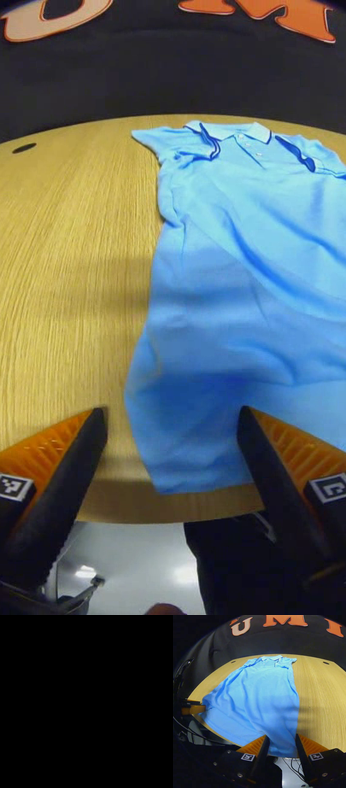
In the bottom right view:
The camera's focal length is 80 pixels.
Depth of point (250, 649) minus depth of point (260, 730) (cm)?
46.6
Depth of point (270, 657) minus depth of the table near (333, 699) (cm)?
34.0
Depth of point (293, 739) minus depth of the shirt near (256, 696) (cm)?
-10.1
